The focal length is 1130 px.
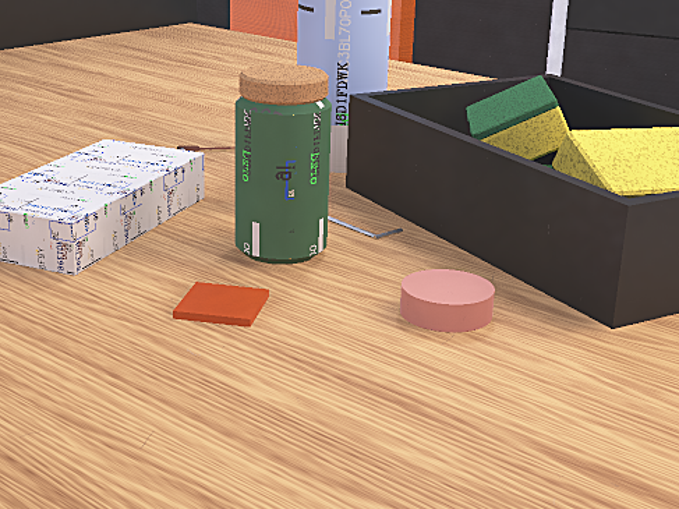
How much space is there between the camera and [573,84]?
3.061 feet

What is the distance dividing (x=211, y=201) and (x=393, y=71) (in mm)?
533

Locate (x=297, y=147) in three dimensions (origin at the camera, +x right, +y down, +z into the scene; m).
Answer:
(-0.026, -0.067, 0.704)

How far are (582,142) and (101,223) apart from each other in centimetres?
32.0

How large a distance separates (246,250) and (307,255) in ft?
0.13

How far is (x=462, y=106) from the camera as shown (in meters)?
0.92

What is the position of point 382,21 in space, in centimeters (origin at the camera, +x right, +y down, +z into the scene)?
(3.5, -18.7, 90.8)

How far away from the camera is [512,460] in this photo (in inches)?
20.36

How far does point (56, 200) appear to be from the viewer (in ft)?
2.39

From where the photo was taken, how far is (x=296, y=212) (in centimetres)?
71.9

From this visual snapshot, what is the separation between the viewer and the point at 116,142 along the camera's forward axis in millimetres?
865

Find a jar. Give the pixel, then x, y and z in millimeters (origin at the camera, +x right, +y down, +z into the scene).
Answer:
[282,163], at (-36, -57, 706)

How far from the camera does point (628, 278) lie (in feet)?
2.14

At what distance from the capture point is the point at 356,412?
55.4 centimetres

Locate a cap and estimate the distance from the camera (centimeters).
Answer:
(446, 300), 64.5 centimeters

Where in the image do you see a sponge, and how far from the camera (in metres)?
[520, 120], 0.788 metres

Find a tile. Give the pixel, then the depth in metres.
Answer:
[222,304], 0.659 metres

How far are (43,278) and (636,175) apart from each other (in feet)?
1.26
